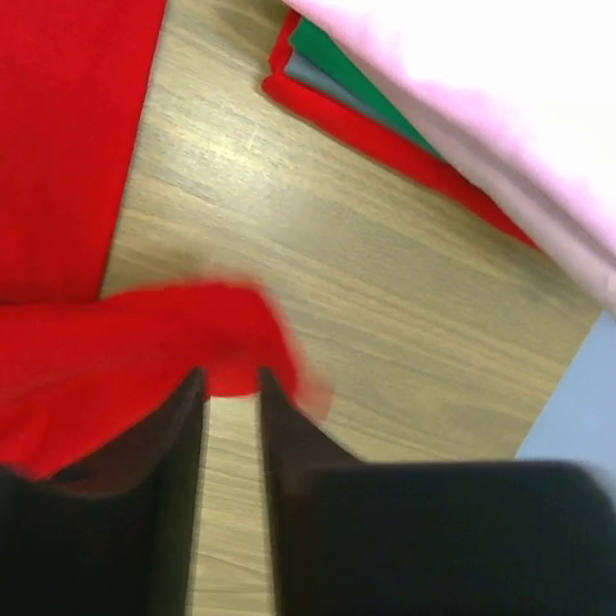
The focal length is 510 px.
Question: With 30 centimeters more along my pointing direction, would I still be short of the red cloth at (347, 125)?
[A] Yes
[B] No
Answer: B

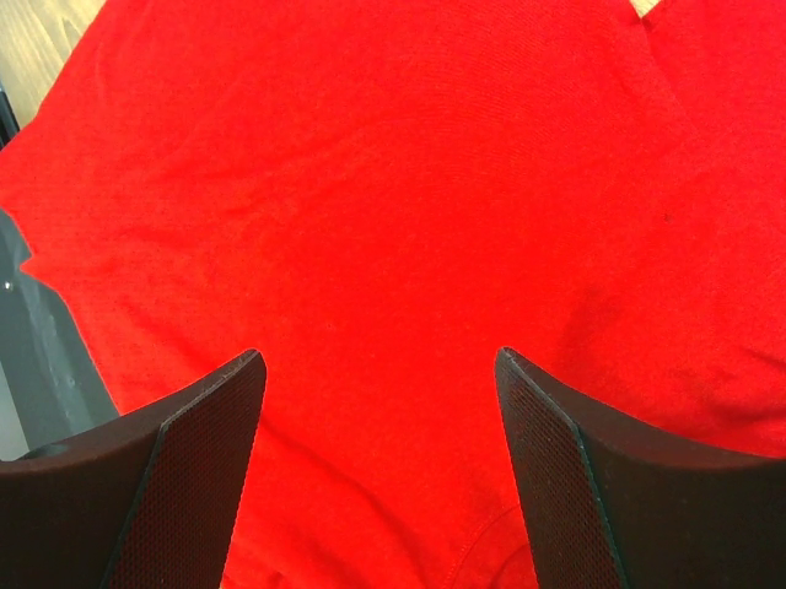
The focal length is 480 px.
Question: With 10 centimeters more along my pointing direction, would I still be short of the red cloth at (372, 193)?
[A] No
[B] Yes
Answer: B

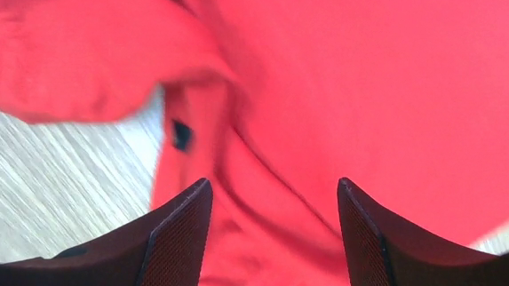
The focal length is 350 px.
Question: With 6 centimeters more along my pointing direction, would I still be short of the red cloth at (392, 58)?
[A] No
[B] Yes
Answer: B

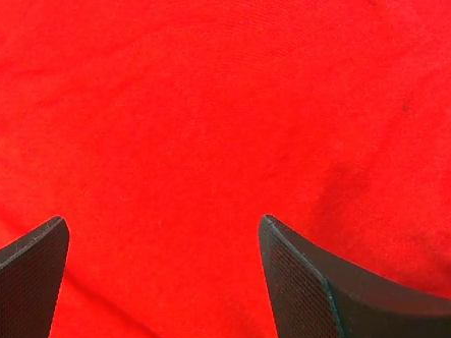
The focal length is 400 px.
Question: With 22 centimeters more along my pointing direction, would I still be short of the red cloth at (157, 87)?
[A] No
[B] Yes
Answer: A

